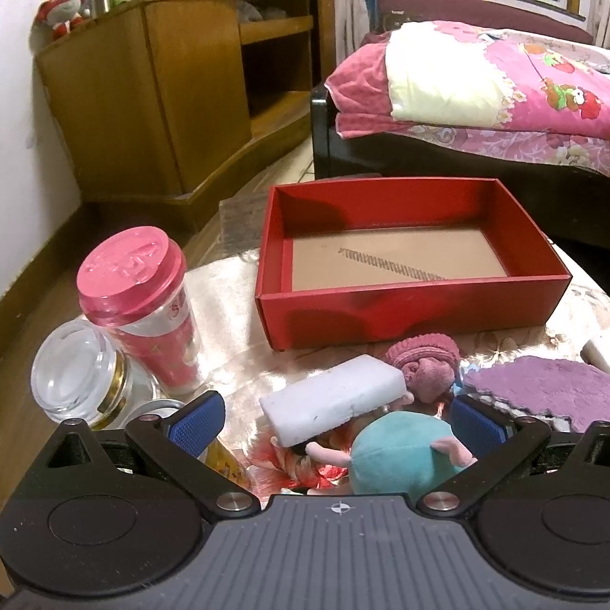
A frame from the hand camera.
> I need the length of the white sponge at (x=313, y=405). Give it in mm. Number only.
97
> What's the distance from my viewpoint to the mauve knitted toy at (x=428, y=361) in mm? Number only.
246
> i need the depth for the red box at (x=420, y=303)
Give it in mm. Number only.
280
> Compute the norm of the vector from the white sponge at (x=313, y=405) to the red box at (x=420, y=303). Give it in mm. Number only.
121
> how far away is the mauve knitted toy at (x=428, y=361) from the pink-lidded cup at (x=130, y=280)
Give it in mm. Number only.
206
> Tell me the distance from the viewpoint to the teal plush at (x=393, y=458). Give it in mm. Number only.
180
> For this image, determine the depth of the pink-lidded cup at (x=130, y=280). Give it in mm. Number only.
182
